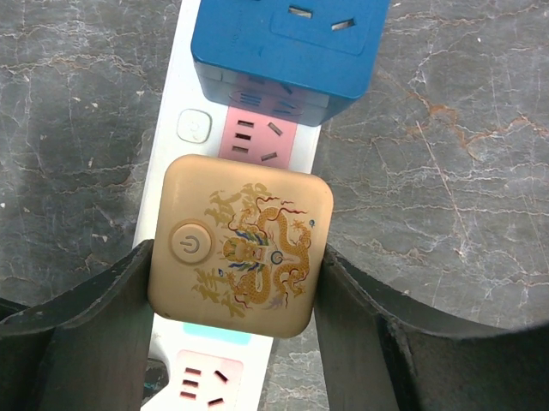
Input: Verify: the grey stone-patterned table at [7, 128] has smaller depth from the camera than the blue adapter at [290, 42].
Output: no
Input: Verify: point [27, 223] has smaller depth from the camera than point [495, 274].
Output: yes
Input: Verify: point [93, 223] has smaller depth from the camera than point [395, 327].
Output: no
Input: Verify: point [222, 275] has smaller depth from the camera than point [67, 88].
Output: yes
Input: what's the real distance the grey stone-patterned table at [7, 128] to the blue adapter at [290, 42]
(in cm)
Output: 17.2 cm
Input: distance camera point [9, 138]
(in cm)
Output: 19.3 cm
